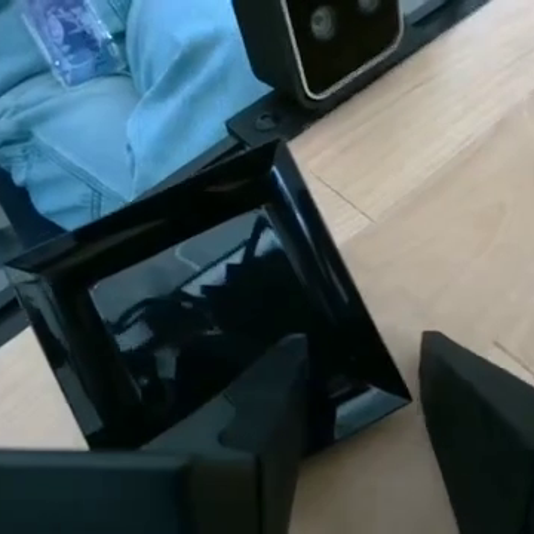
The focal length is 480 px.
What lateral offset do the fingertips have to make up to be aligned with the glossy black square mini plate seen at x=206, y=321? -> 1.3 in to the left
